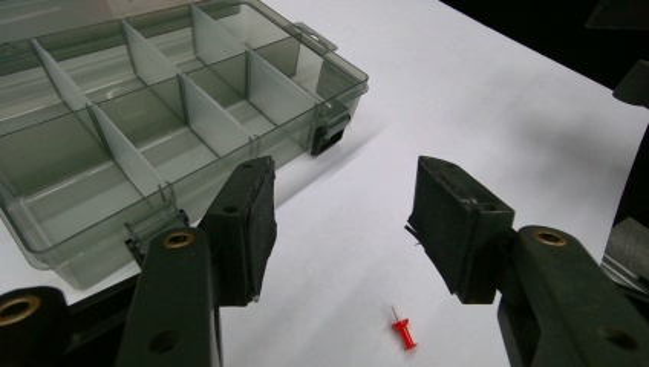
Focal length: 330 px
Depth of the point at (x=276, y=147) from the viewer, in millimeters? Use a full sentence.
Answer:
Seen from the camera, the point at (x=276, y=147) lies at a depth of 187 mm.
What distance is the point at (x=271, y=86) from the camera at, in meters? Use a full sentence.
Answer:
Relative to the camera, the point at (x=271, y=86) sits at a depth of 0.213 m.
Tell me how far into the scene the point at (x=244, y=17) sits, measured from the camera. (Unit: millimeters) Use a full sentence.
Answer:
From the viewpoint of this photo, the point at (x=244, y=17) is 269 mm away.
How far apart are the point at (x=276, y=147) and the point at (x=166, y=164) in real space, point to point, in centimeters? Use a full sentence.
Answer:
In the real scene, the point at (x=276, y=147) and the point at (x=166, y=164) are separated by 6.8 cm, point to point.
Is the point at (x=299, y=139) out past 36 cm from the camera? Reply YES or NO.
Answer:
NO
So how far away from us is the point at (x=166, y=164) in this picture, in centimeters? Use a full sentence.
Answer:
The z-distance from the camera to the point at (x=166, y=164) is 19.6 cm.
